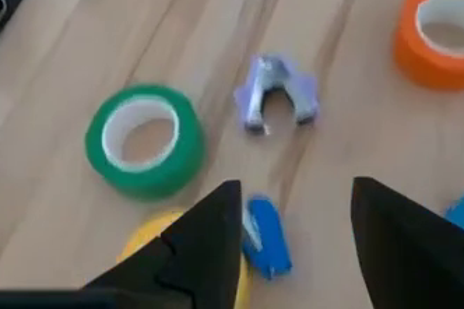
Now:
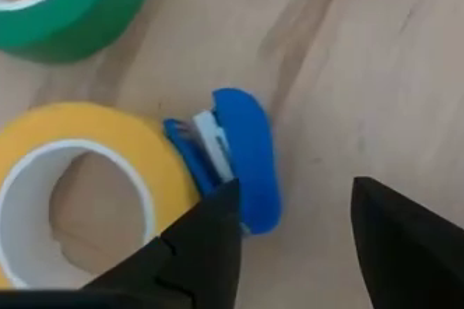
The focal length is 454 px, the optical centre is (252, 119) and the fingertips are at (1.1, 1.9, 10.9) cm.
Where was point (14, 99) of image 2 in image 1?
[132, 221]
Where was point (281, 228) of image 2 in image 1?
[293, 277]
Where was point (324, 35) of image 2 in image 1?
[302, 170]
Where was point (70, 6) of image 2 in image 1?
[168, 166]
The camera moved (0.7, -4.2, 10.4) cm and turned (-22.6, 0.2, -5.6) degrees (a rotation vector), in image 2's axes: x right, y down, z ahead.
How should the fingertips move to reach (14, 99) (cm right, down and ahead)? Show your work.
In image 1: (132, 221)
Lens distortion: small
Without the rotation = (132, 221) rotated by (22.6, -0.2, 5.6) degrees = (130, 27)
Shift in x = 130 − 14 = 116 px
Pixels from centre = 130 − 252 = -122 px
Depth = (focal length × move right − pixels from centre × move ahead) ÷ shift = (454 × 0.7 − (-122) × 10.4) ÷ 116 = (317.8 − (-1268.8)) ÷ 116 = 1586.6 ÷ 116 = 13.7 cm
Right of the camera = (x − centre x) × depth ÷ focal length = (14 − 252) × 13.7 ÷ 454 = -7.2 cm
Down from the camera = (y − centre y) × depth ÷ focal length = (99 − 119) × 13.7 ÷ 454 = -0.6 cm
Offset = (right, down, depth) − fingertips = (-7.2, -0.6, 13.7) − (1.1, 1.9, 10.9) = (-8.3, -2.5, 2.8) cm
Between the fingers? no
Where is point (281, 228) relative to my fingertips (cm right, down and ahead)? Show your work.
In image 1: (293, 277)
Lens distortion: small
Without the rotation = (293, 277) rotated by (22.6, -0.2, 5.6) degrees = (283, 95)
Shift in y = 95 − 228 = -133 px
Pixels from centre = 95 − 119 = -24 px
Depth = (focal length × move down − pixels from centre × move ahead) ÷ shift = (454 × (-4.2) − (-24) × 10.4) ÷ (-133) = (-1906.8 − (-249.6)) ÷ (-133) = -1657.2 ÷ (-133) = 12.5 cm
Right of the camera = (x − centre x) × depth ÷ focal length = (281 − 252) × 12.5 ÷ 454 = 0.8 cm
Down from the camera = (y − centre y) × depth ÷ focal length = (228 − 119) × 12.5 ÷ 454 = 3.0 cm
Offset = (right, down, depth) − fingertips = (0.8, 3.0, 12.5) − (1.1, 1.9, 10.9) = (-0.3, 1.1, 1.6) cm
Between the fingers? maybe
